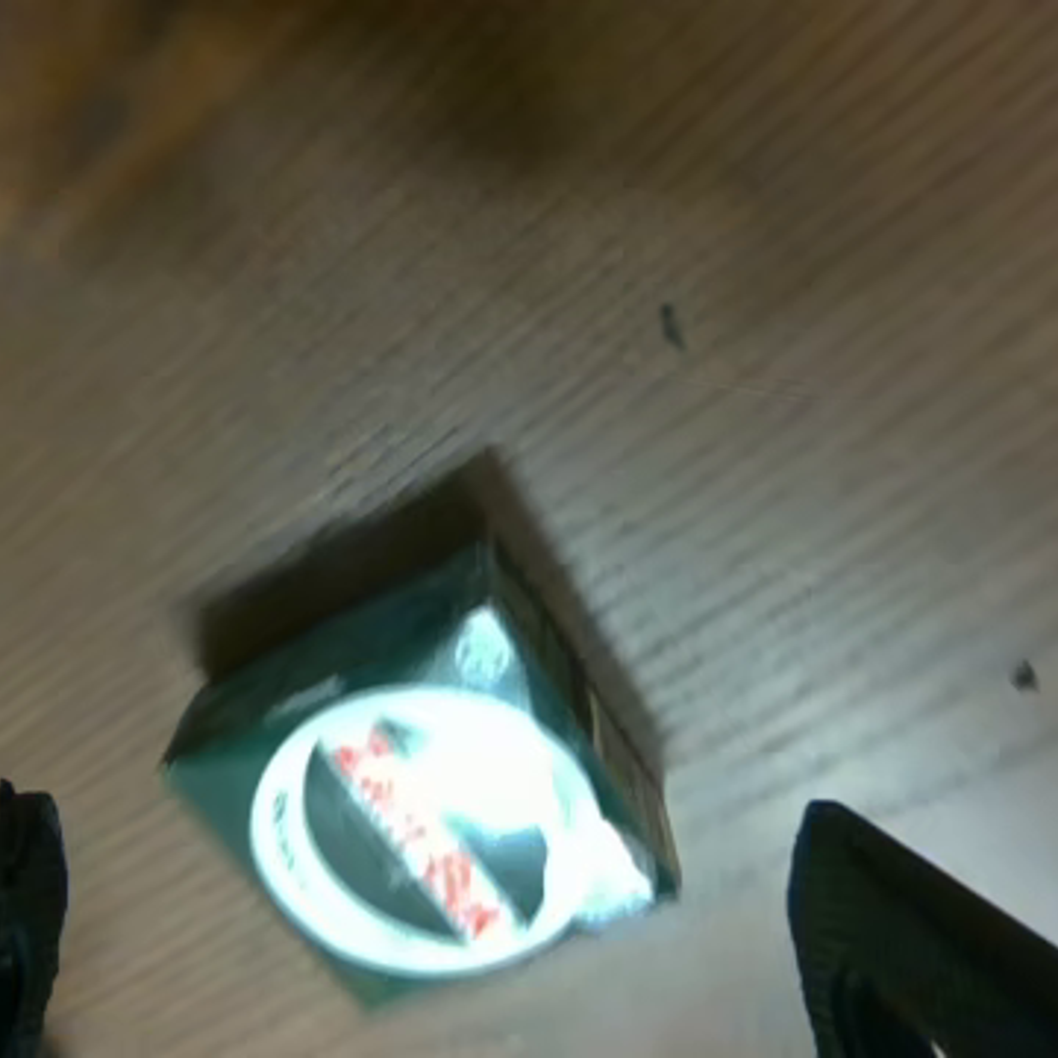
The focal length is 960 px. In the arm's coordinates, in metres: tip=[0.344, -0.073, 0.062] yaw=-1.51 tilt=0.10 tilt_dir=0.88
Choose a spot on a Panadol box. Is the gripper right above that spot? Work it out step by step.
Panadol box: pixel (407, 762)
Going straight down, the gripper lands at: (451, 648)
Offset right in the image ≈ -0.006 m
Offset up in the image ≈ -0.019 m
Image right, in the arm's axes = (cos(yaw), sin(yaw)) = (cos(-1.51), sin(-1.51)) = (0.061, -0.998)
Image up, in the arm's axes = (-sin(yaw), cos(yaw)) = (0.998, 0.061)
Move = offset right × image right + offset up × image up = -0.006 × (0.061, -0.998) + (-0.019) × (0.998, 0.061) = (-0.019, 0.005) m
New position = tip + move = (0.344, -0.073) + (-0.019, 0.005) = (0.325, -0.068) m
Distance to move = √((-0.019)² + 0.005²) = 0.01965 m
Lined up (within 0.02 m)? 0.01965 < 0.02, so yes
